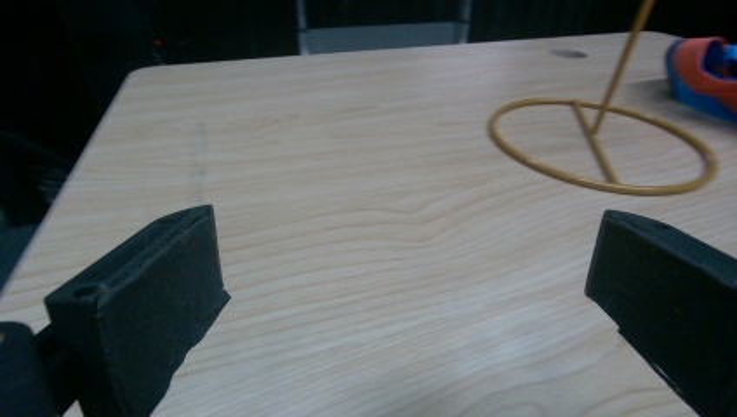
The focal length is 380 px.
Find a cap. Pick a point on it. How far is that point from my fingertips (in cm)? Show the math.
Where the fingertips would meet: at (400, 233), depth ≈ 11.4 cm
Cap: at (708, 73), depth ≈ 31.8 cm
Forward = object depth - fingertip depth = 31.8 - 11.4 = 20.4 cm
Right of the fingertips ≈ 27.8 cm
Down from the fingertips ≈ -12.2 cm
Distance = sqrt(forward^2 + right^2 + down^2) = sqrt(20.4^2 + 27.8^2 + (-12.2)^2) = 36.6 cm
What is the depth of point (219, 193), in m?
0.236
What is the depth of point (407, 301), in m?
0.169
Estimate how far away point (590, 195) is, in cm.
23.8
